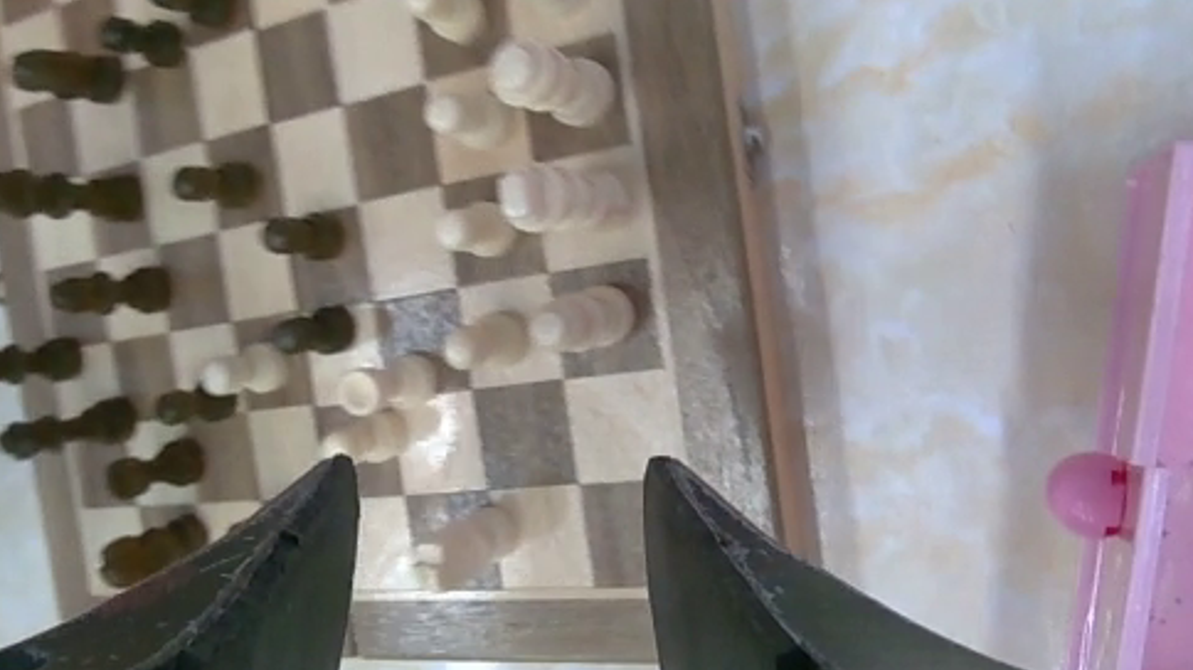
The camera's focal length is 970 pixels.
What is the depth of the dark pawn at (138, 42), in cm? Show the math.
Physical size ≈ 2.6 cm
Edges: (99, 40), (182, 45)
Size in the image = sqrt((182 - 99)^2 + (45 - 40)^2) = 83 px
Distance from the camera = focal length * physical size / size in the image = 970 * 2.6 / 83 = 30.4 cm
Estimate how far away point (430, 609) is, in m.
0.305
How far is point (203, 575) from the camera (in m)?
0.096
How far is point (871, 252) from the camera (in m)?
0.262
